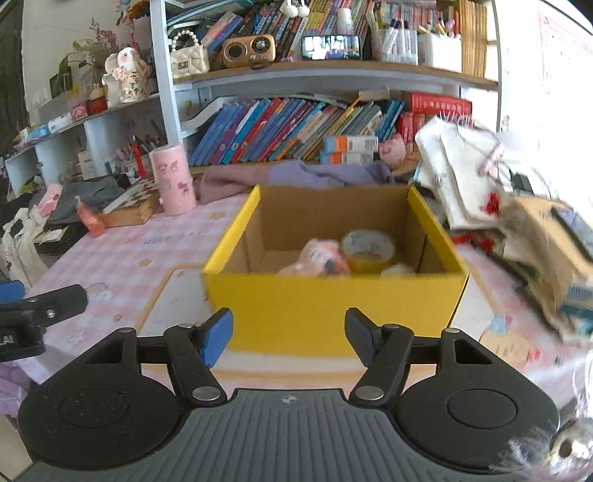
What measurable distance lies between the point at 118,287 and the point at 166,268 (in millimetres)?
93

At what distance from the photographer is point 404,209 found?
0.385 m

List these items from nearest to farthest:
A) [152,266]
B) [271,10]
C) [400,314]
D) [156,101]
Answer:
[400,314] → [152,266] → [271,10] → [156,101]

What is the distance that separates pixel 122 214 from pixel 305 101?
0.558 metres

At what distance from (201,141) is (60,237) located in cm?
50.5

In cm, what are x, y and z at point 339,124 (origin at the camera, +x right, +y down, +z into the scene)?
(14.1, -33.5, 69.5)

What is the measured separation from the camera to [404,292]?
208 mm

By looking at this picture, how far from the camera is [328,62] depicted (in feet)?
1.842

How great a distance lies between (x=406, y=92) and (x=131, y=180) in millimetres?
944

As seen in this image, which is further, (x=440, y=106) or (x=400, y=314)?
(x=440, y=106)

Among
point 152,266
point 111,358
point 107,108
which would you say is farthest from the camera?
point 107,108

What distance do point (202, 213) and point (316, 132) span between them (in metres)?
0.385

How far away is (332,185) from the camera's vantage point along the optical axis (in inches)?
26.45

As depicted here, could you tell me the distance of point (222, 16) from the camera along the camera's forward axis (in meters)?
0.538

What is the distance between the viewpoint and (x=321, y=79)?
2.453 ft

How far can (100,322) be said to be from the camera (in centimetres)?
33.4

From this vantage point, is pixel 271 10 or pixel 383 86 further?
pixel 383 86

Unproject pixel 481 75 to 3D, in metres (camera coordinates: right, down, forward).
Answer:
(0.546, -0.482, 0.523)

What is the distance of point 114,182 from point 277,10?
687 millimetres

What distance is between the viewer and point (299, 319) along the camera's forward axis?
0.242 metres

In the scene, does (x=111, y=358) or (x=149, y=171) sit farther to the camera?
(x=149, y=171)

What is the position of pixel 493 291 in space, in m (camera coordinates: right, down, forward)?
(0.309, 0.066, 0.329)

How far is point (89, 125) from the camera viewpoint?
2.436ft
